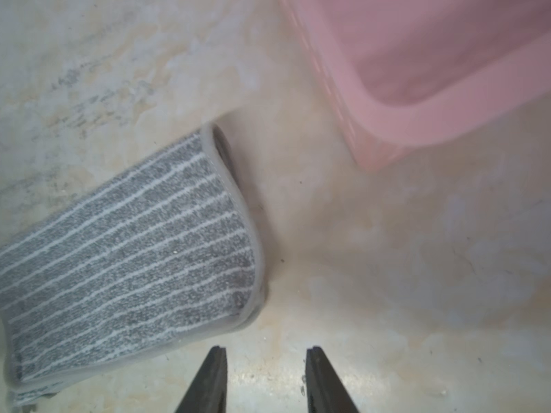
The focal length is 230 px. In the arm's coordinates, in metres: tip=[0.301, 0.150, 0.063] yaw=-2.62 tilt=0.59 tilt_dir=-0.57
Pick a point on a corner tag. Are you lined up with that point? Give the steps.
Corner tag: pixel (33, 394)
Going straight down, the gripper lands at: (298, 305)
Gap right in the picture: about -0.220 m
Gap up in the picture: about -0.087 m
Picture right, in the arm's axes = (cos(yaw), sin(yaw)) = (cos(-2.62), sin(-2.62)) = (-0.867, -0.498)
Picture up, in the arm's axes = (-sin(yaw), cos(yaw)) = (0.498, -0.867)
Move = gap right * picture right + gap up * picture up = -0.220 * (-0.867, -0.498) + (-0.087) * (0.498, -0.867) = (0.147, 0.185) m
New position = tip + move = (0.301, 0.150) + (0.147, 0.185) = (0.448, 0.335) m
Length of the move = sqrt(0.147^2 + 0.185^2) = 0.236 m
Lined up (within 0.02 m)? 0.236 >= 0.02, so no
